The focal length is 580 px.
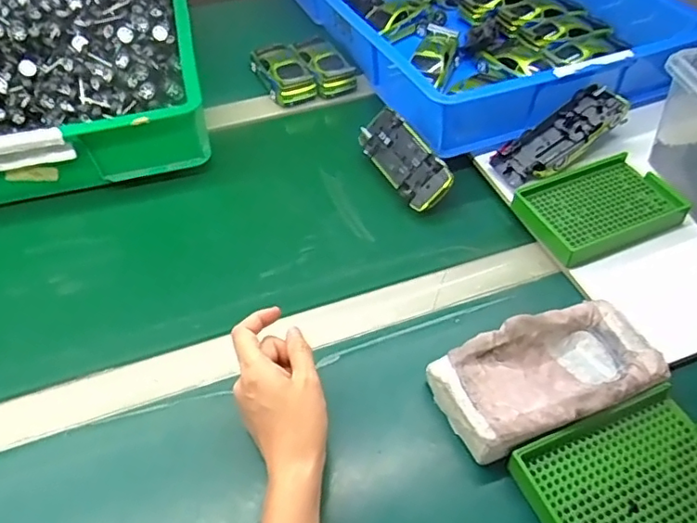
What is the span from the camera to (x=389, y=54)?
642 mm

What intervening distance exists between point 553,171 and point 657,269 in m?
0.136

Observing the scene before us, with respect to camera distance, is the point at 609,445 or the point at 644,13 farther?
the point at 644,13

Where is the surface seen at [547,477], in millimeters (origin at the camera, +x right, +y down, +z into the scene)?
(136, 148, 399)

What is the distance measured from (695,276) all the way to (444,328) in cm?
24.0

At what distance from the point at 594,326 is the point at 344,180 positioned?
0.993 ft

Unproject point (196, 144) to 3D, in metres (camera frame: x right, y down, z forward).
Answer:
(-0.164, -0.127, 0.628)

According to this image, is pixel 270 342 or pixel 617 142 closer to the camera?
pixel 270 342

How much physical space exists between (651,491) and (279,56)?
62.7 centimetres

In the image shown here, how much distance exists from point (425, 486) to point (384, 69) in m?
0.479

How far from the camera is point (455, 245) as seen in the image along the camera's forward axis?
572 millimetres

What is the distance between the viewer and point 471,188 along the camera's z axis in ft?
2.056

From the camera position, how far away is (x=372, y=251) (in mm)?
561

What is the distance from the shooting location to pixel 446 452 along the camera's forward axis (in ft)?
1.400

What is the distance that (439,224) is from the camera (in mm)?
593

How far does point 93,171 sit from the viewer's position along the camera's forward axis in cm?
61.6

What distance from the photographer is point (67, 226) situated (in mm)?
657

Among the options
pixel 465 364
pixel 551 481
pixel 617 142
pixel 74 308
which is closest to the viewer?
pixel 551 481

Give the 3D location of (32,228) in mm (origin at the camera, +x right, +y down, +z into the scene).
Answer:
(-350, -37, 645)

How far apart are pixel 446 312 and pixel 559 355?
3.87 inches

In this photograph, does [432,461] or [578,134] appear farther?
[578,134]

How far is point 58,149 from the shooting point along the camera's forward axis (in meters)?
0.579

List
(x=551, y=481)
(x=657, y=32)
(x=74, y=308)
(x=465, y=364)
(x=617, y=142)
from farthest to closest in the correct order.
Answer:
(x=657, y=32)
(x=617, y=142)
(x=74, y=308)
(x=465, y=364)
(x=551, y=481)
